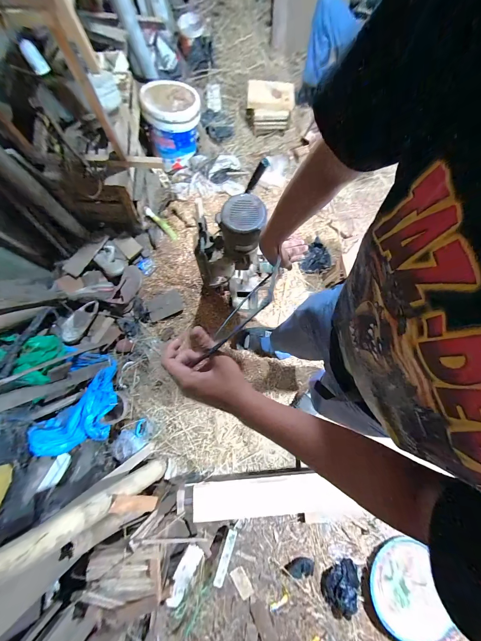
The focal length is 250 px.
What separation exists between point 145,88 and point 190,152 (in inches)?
13.17

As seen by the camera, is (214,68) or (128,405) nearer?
(128,405)

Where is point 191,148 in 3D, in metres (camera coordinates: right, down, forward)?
(-0.287, -1.004, 1.446)

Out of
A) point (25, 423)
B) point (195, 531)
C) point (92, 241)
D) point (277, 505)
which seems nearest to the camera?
point (25, 423)

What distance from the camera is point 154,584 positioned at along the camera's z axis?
0.933 metres

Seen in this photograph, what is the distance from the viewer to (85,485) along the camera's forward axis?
1091mm

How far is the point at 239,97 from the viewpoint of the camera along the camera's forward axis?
5.455 ft

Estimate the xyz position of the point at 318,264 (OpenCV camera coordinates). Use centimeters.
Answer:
(44.4, -32.1, 142.1)

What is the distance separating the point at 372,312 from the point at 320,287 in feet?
3.898

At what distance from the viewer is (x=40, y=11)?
25.23 inches

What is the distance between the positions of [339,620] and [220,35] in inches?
126.77

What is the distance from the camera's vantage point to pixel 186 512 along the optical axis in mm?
1031

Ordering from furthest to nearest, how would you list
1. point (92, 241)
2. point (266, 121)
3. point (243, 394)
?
1. point (266, 121)
2. point (92, 241)
3. point (243, 394)

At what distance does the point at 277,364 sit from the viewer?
1.337 meters

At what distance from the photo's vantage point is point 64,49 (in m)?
0.742

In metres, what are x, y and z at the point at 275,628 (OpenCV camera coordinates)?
(0.152, 1.345, 1.084)

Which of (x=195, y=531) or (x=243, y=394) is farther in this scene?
(x=195, y=531)

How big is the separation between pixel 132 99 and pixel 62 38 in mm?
503

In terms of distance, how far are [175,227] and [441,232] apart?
1406mm

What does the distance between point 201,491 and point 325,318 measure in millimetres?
913

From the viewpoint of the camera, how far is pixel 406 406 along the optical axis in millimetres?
233

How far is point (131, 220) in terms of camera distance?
136.6 cm

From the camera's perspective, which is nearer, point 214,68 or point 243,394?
point 243,394
